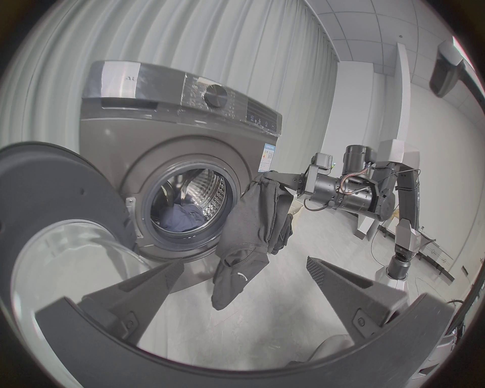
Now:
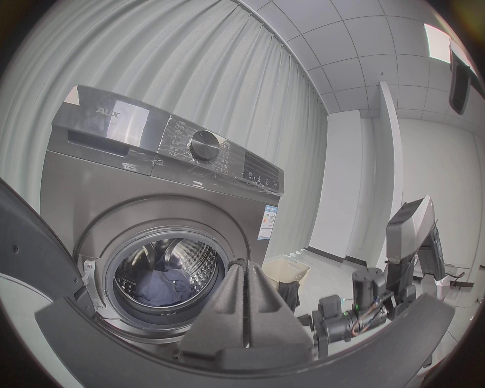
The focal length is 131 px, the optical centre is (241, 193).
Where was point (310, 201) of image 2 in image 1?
[311, 148]
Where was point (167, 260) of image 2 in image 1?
[182, 197]
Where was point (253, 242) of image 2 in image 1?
[255, 173]
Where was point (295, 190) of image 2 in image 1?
[297, 136]
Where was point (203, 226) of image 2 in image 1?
[216, 159]
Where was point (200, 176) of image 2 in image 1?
[213, 120]
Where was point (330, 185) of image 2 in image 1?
[333, 134]
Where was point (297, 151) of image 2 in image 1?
[301, 96]
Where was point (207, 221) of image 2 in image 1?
[219, 155]
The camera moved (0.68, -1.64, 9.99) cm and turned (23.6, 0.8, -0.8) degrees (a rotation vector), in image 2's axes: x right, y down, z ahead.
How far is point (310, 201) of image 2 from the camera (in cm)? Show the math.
In image 1: (311, 148)
Lens distortion: too large to triangulate
Estimated depth ≈ 195.7 cm
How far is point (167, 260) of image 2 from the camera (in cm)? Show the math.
In image 1: (182, 197)
Lens distortion: too large to triangulate
Estimated depth ≈ 48.7 cm
